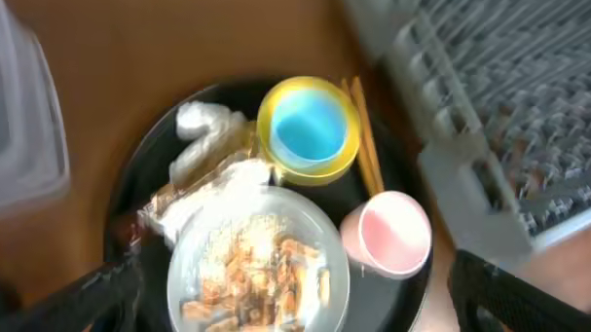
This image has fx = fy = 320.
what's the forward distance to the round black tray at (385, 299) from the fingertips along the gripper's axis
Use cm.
18.6
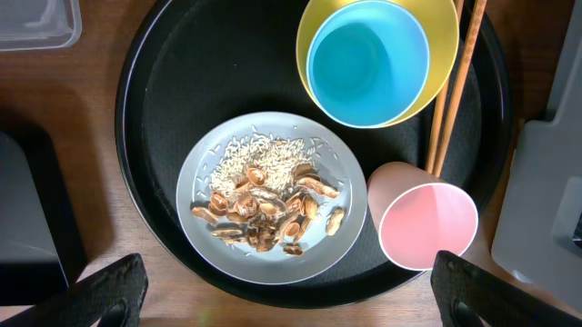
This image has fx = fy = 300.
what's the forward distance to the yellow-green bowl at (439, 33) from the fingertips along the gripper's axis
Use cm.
17.1
